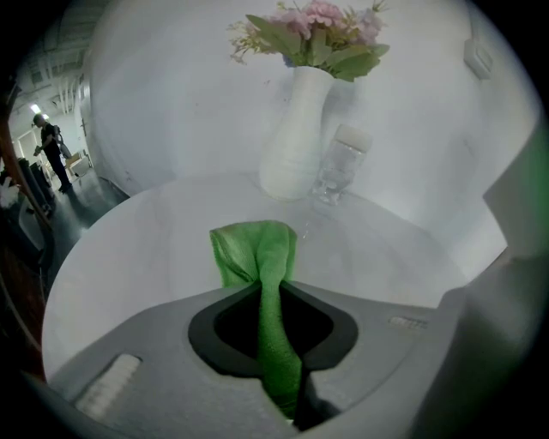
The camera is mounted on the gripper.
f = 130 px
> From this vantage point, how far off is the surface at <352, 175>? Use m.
0.201
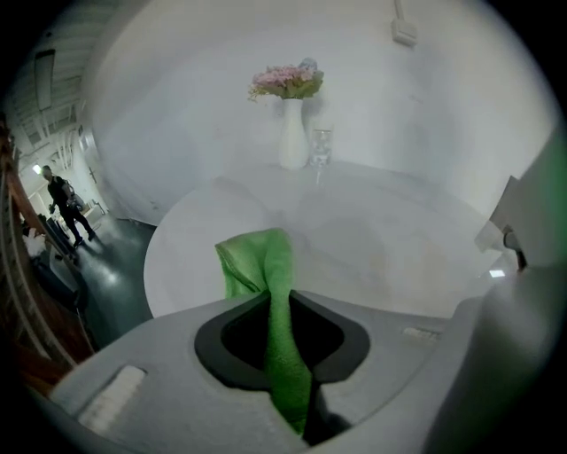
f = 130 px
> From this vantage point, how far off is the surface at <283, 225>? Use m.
0.196
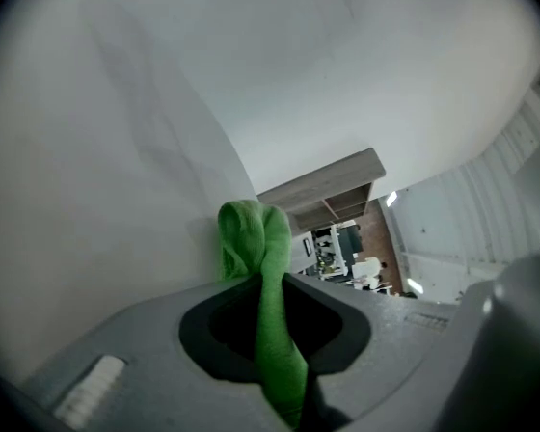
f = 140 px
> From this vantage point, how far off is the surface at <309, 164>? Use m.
0.547
